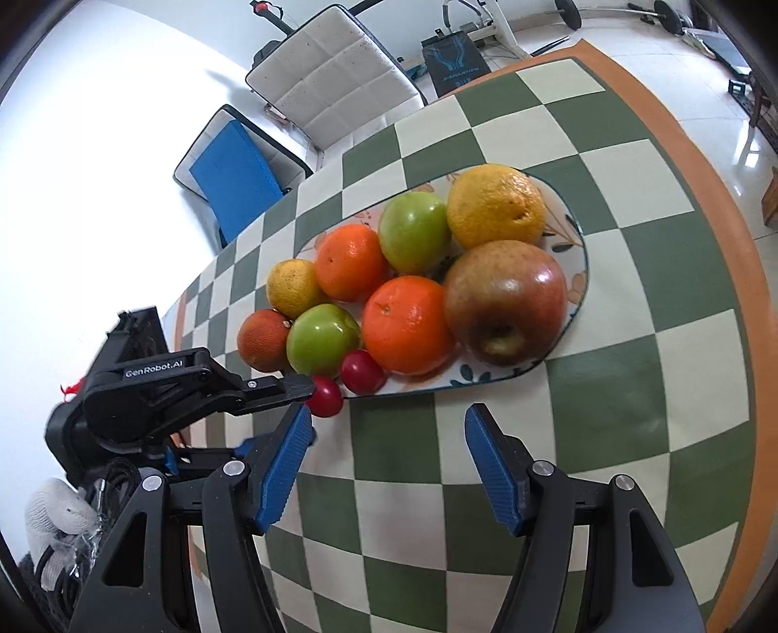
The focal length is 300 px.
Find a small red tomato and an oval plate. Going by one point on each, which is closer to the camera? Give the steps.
Small red tomato: pixel (363, 374), depth ≈ 19.0 cm
Oval plate: pixel (563, 240), depth ≈ 15.2 cm
Compare the depths: 15.2 < 19.0
Closer to the camera: oval plate
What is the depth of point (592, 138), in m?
0.160
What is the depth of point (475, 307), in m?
0.125
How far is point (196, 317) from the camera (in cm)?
48.3
